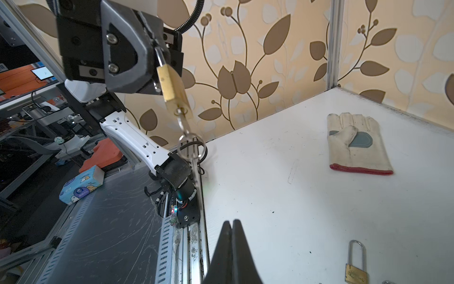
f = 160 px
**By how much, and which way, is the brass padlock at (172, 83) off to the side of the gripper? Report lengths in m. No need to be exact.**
0.03 m left

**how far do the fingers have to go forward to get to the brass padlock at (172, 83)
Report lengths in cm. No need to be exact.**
Roughly 3 cm

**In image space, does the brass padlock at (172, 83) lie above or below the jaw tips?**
Above

